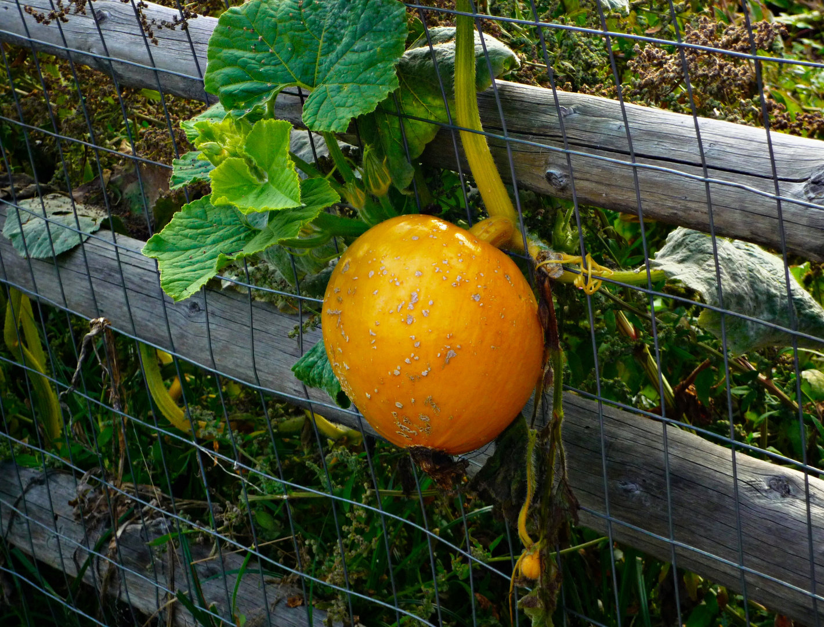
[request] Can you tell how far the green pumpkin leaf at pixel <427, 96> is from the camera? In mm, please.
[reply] About 1117 millimeters
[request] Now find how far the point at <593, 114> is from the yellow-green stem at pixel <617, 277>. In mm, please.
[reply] About 148 millimeters
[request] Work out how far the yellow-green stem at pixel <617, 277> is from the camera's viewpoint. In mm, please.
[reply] About 1075 millimeters
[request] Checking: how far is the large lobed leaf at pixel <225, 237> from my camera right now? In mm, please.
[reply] About 1051 millimeters
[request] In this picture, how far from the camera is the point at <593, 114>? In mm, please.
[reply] About 1081 millimeters
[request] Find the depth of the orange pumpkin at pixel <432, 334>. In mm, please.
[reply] About 1001 millimeters
